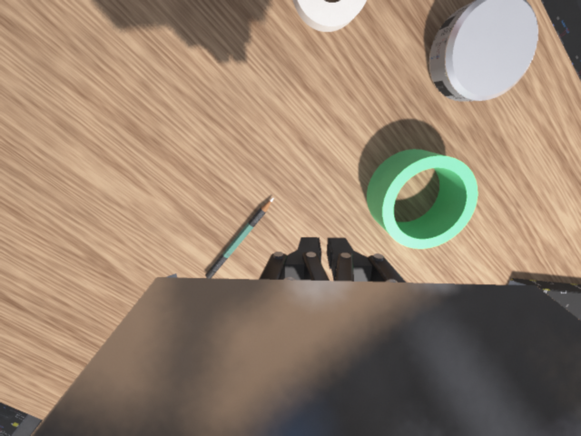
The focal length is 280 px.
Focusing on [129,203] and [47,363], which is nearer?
[129,203]

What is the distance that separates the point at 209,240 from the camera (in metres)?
0.33

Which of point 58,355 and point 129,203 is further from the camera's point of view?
point 58,355

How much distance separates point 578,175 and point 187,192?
1.515 feet

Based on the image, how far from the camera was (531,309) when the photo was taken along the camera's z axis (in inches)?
2.99

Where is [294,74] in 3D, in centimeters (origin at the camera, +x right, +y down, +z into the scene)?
(0.4, -14.0, 27.4)

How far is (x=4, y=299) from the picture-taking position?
0.34 meters

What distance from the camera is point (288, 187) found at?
0.31 m

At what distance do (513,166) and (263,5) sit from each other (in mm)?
321

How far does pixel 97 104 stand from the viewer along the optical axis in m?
0.27

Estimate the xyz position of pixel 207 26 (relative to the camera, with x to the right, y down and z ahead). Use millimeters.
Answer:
(-75, -173, 254)

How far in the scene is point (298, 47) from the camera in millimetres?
266

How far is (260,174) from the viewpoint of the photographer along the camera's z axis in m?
0.31

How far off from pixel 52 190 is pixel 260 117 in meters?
0.23

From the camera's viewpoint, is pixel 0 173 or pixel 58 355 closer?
pixel 0 173

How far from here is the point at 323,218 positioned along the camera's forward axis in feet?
1.09

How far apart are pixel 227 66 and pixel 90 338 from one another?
1.229 feet
